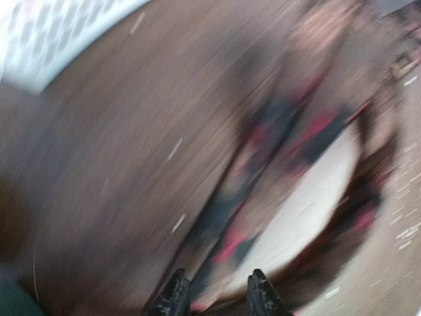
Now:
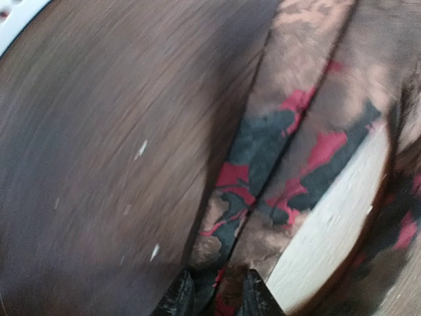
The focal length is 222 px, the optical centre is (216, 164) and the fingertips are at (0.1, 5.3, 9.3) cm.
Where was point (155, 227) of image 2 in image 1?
[180, 206]
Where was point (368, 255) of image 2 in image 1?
[334, 235]
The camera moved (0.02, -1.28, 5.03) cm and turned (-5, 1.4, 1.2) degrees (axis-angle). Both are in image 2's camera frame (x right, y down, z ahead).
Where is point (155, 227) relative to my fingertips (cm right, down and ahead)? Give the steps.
Same point in image 1: (180, 206)
Lens distortion: small
With the camera's turn undone = (180, 206) rotated by (5, -1.4, -1.2) degrees = (176, 187)
Disparity in y = 187 - 227 = -40 px
Pixels from centre = 187 - 164 = 23 px
Depth = (focal length × move down - pixels from centre × move ahead) / disparity = (222 × (-1.28) - 23 × 5.03) / (-40) = (-284.16 - 115.69) / (-40) = -399.85 / (-40) = 10.0 cm
Right of the camera ≈ -2.9 cm
Down from the camera ≈ 3.0 cm
From the fingertips = (right, down, depth) - fingertips = (-2.9, 3.0, 10.0) - (0.1, 5.3, 9.3) = (-3.0, -2.3, 0.7) cm
Between the fingers? no
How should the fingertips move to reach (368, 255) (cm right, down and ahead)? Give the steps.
Same point in image 1: (334, 235)
Lens distortion: too large to triangulate
Depth ≈ 9.3 cm
Right of the camera ≈ 8.2 cm
Down from the camera ≈ 4.9 cm
From the fingertips = (right, down, depth) - fingertips = (8.2, 4.9, 9.3) - (0.1, 5.3, 9.3) = (8.1, -0.4, 0.0) cm
Between the fingers? no
